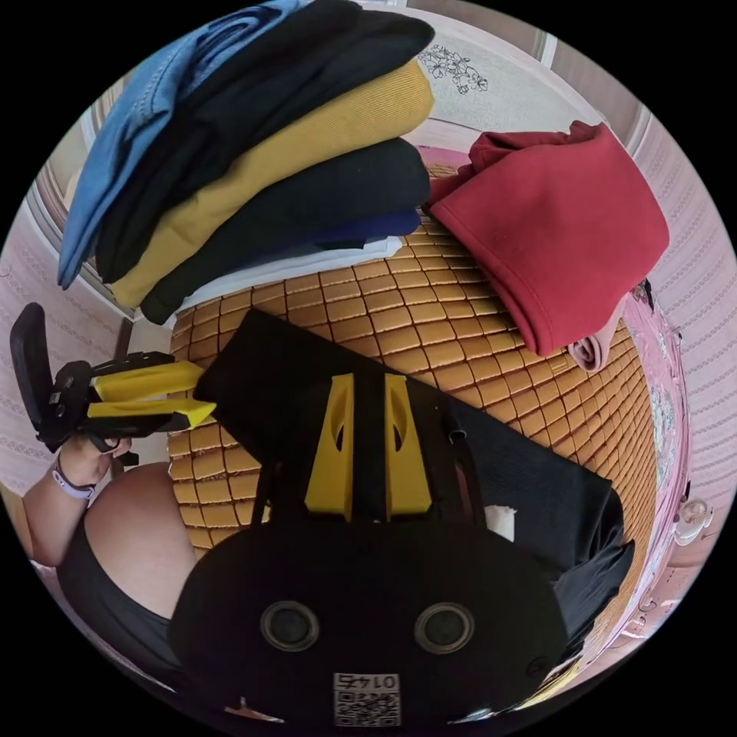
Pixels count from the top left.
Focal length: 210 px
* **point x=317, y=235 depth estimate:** 16.6 cm
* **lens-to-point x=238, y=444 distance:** 15.2 cm
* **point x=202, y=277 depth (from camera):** 16.3 cm
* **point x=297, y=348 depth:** 17.9 cm
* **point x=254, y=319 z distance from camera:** 18.8 cm
